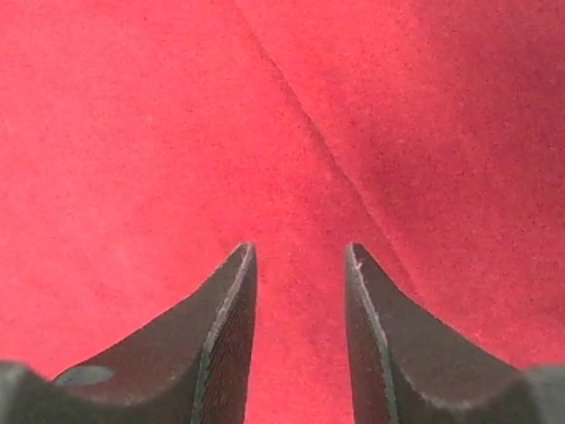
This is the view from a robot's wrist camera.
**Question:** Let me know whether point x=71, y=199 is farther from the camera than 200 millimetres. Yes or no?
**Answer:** Yes.

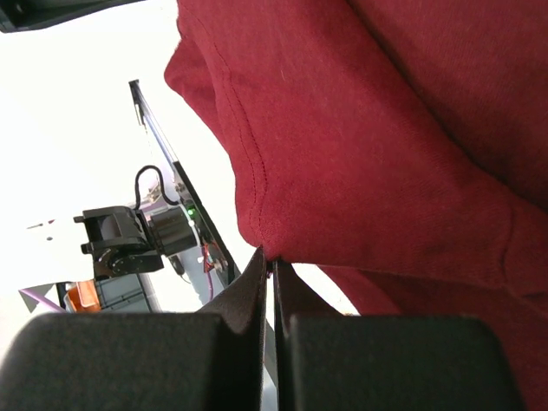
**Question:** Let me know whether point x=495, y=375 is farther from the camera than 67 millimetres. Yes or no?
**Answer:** No.

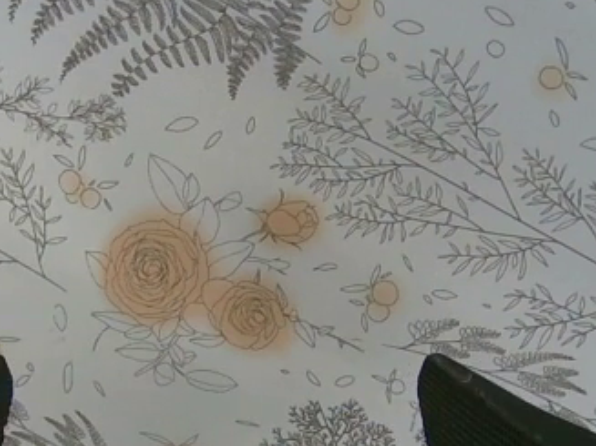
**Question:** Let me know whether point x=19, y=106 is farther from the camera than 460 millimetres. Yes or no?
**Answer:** No.

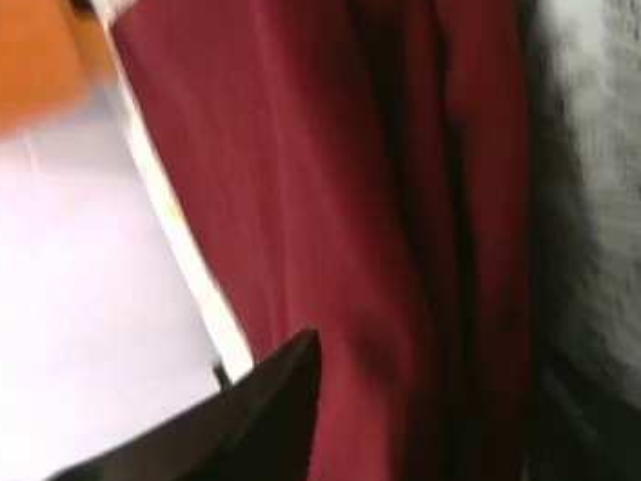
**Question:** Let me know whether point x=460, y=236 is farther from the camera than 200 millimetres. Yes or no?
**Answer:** No.

